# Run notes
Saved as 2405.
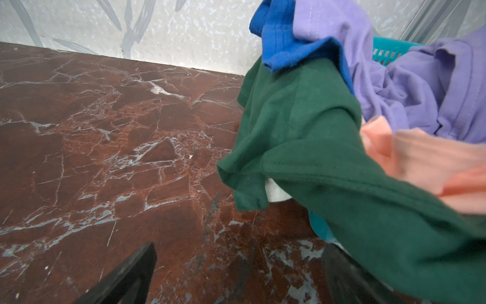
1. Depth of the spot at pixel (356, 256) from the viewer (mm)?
79
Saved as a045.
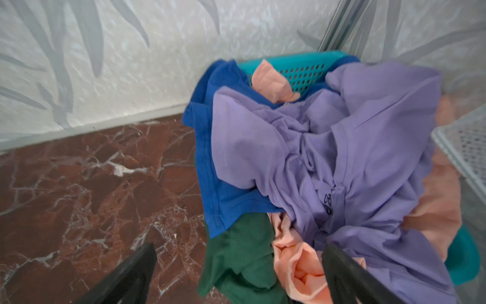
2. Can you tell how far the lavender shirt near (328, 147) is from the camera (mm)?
236
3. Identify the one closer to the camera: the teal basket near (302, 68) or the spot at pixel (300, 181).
spot at pixel (300, 181)
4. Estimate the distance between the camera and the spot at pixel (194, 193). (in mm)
325
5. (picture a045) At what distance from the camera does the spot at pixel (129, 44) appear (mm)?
291
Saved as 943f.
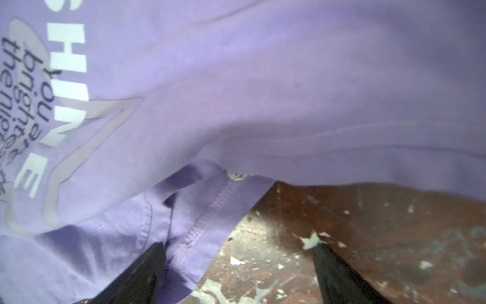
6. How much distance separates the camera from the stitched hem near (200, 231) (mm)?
110
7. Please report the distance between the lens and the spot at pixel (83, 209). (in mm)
97
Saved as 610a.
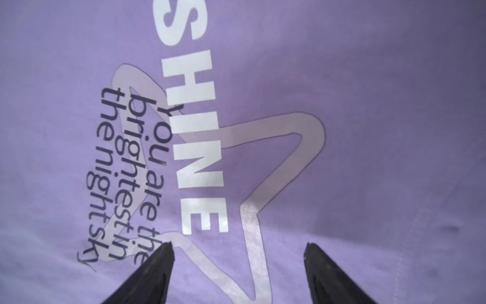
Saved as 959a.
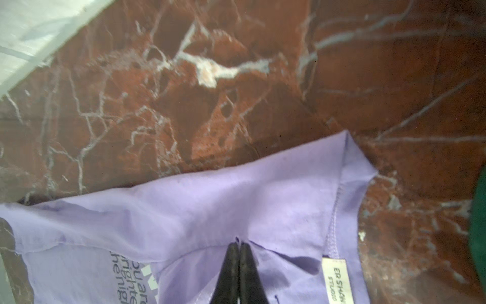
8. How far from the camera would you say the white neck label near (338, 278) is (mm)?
125
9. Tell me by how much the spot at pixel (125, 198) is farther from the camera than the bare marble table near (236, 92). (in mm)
57
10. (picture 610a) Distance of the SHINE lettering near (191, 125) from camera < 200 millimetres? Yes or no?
Yes.
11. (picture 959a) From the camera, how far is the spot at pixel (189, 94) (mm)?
158
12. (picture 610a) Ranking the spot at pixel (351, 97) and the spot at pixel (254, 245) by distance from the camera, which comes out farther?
spot at pixel (254, 245)
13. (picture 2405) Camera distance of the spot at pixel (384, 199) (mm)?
66
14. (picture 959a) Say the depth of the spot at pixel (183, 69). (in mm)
157
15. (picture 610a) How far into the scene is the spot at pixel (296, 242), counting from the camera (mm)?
112
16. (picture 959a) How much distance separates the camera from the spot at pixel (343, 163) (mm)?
109
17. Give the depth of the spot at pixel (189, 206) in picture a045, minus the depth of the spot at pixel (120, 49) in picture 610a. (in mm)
203
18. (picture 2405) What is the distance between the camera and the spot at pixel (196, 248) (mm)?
158
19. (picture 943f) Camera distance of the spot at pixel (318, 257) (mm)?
89
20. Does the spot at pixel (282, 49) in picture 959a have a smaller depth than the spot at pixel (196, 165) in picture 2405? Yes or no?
Yes.
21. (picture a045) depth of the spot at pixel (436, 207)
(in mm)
217
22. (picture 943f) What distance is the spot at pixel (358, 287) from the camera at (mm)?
63
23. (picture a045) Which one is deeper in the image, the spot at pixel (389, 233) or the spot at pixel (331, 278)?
spot at pixel (389, 233)
